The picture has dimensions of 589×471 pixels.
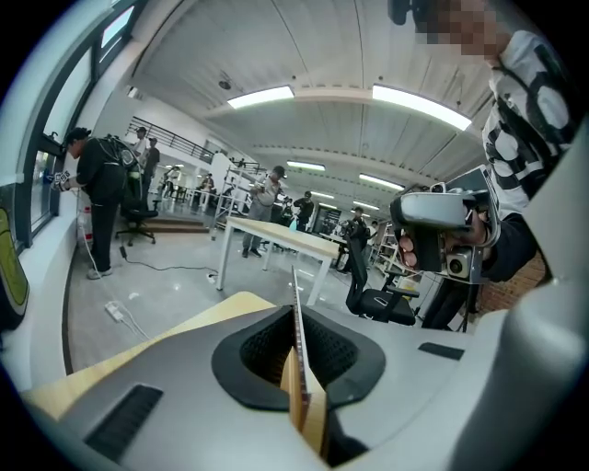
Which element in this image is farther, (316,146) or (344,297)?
(316,146)

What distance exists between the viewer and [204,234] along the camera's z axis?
9.288 ft

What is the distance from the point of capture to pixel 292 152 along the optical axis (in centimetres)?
355.4

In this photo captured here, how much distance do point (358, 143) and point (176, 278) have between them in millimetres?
3743

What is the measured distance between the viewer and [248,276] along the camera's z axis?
5.824 ft

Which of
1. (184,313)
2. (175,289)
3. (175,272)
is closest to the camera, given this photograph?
(184,313)

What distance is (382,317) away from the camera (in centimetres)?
84.0

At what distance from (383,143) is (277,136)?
245.0 centimetres

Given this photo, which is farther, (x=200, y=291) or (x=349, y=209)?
(x=349, y=209)

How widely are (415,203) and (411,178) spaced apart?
3.920 metres

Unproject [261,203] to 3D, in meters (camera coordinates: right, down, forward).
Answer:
(-0.521, -0.611, 2.283)

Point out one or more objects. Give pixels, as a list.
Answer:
- thin card stand (294, 290)

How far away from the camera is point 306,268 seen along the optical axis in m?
2.829

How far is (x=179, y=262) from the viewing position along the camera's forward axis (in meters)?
1.428

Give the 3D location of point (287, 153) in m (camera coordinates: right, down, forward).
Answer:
(-0.142, -2.492, 3.610)

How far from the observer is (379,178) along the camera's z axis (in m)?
3.246

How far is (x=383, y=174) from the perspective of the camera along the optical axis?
3.004 metres

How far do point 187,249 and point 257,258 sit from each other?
1197mm
